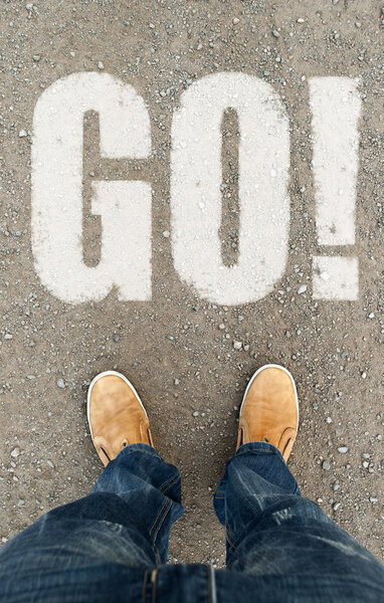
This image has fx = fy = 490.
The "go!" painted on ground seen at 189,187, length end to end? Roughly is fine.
~58 centimetres.

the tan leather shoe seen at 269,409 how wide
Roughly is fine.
~10 centimetres.

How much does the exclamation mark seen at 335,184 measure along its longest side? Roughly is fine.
~40 centimetres.

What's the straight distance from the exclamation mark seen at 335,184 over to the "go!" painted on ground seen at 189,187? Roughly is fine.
~26 centimetres.

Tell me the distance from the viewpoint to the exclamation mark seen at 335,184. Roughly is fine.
~88 centimetres.

